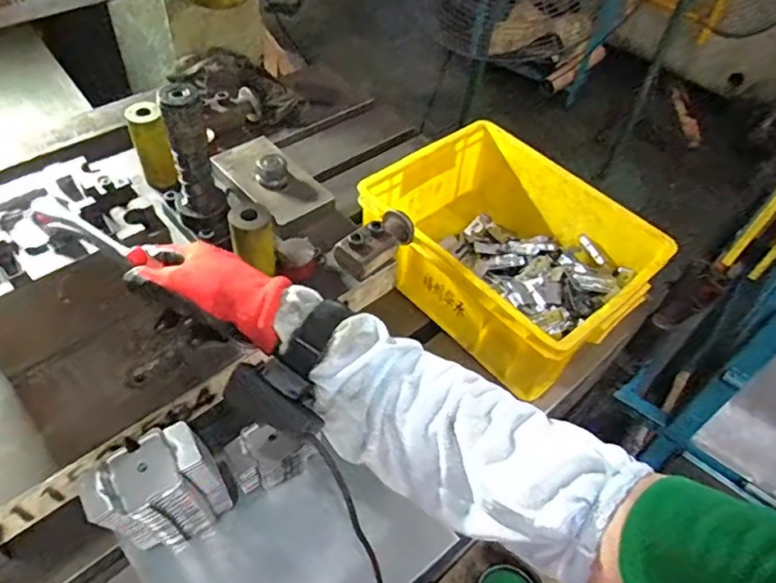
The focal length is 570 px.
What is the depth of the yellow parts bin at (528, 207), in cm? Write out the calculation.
Endpoints: (407, 155), (607, 335)
Physical span ~ 37.0 cm
Apparent span = sqrt((607 - 407)**2 + (335 - 155)**2) = 269 px
Distance from the camera = focal length * physical span / apparent span = 570 * 37.0 / 269 = 78.4 cm
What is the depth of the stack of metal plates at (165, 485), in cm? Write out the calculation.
Endpoints: (89, 521), (208, 448)
Physical span ~ 12.4 cm
Apparent span = sqrt((208 - 89)**2 + (521 - 448)**2) = 140 px
Distance from the camera = focal length * physical span / apparent span = 570 * 12.4 / 140 = 50.5 cm
